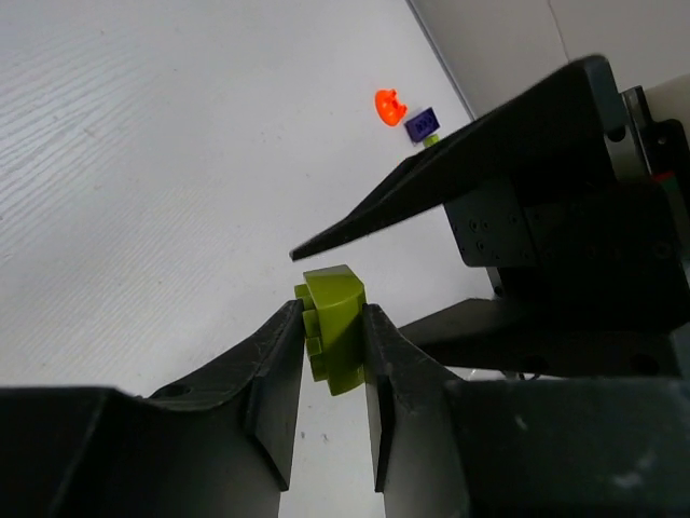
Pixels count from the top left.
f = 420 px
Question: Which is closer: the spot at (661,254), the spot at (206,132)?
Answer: The spot at (661,254).

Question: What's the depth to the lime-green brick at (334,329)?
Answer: 13.8 centimetres.

